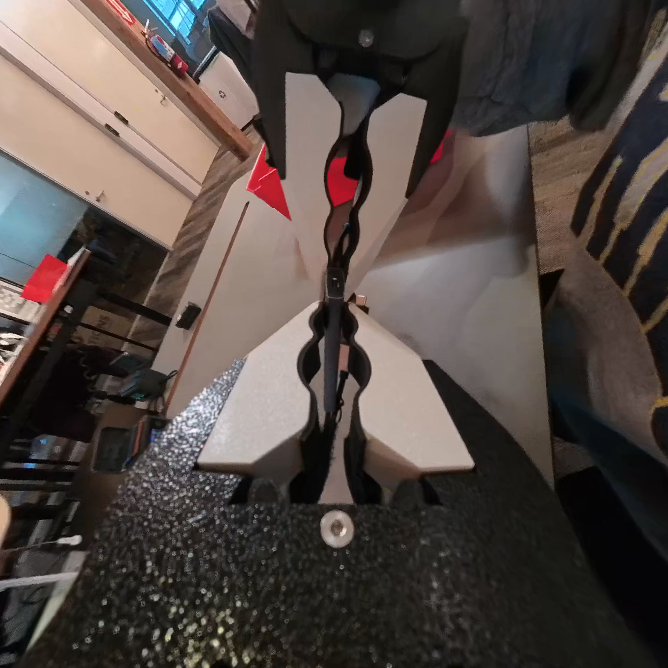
distance from pixel <300, 405> to pixel <207, 222> (centimeters)? Roughly is fine. Reply in plain English.
The real-world distance between pixel <300, 405> and pixel <207, 222> is approximately 393 cm.
Depth-wise, pixel <207, 222> or pixel <535, 155>: which comes first? Reply in plain English.
Of pixel <535, 155> and pixel <207, 222>, the one nearer the lens is pixel <535, 155>.
Estimate the camera's range to pixel <34, 4>. In centimeters, please. Roughly is fine. Reply in plain English.
The estimated depth of pixel <34, 4> from the camera is 304 cm.
How far is pixel <300, 405> from me, looking through this camera (centimeters)? Roughly is fine. Reply in plain English.
Pixel <300, 405> lies at roughly 8 cm from the camera.
